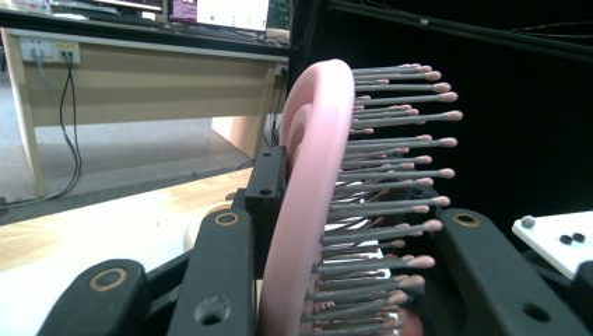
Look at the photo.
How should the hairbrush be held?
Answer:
By its handle or frame, without bending the bristles
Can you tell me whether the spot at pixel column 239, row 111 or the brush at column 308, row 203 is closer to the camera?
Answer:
brush at column 308, row 203
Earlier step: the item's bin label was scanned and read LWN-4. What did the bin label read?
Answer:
The bin label read LWN-4.
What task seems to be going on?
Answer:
Gripping a pink hairbrush
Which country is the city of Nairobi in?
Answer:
Nairobi is in Kenya.
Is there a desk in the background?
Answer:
Yes, there is
